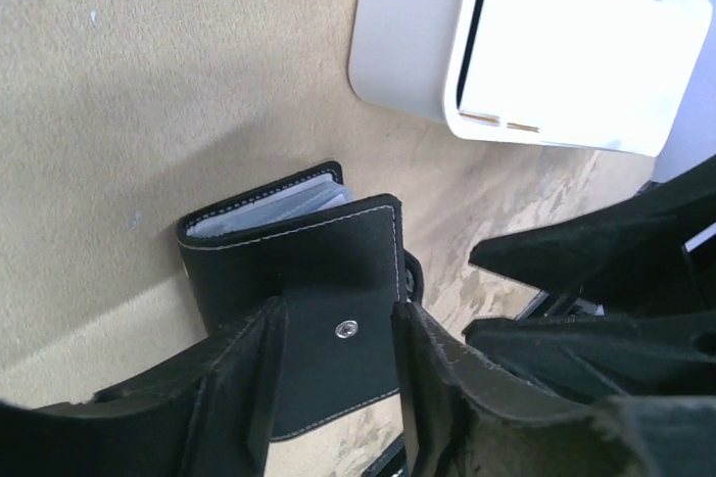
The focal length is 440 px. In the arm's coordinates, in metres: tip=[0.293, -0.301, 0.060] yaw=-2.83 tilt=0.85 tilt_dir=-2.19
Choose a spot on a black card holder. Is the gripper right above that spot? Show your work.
Black card holder: pixel (301, 242)
Where the gripper would land: (320, 294)
Gap right in the image ≈ -0.006 m
Gap up in the image ≈ 0.021 m
Image right, in the arm's axes = (cos(yaw), sin(yaw)) = (cos(-2.83), sin(-2.83)) = (-0.952, -0.307)
Image up, in the arm's axes = (-sin(yaw), cos(yaw)) = (0.307, -0.952)
Move = gap right × image right + gap up × image up = -0.006 × (-0.952, -0.307) + 0.021 × (0.307, -0.952) = (0.012, -0.018) m
Target = tip + move = (0.293, -0.301) + (0.012, -0.018) = (0.305, -0.319) m
Length of the move = √(0.012² + (-0.018)²) = 0.022 m
Lined up (within 0.02 m)? 0.022 ≥ 0.02, so no
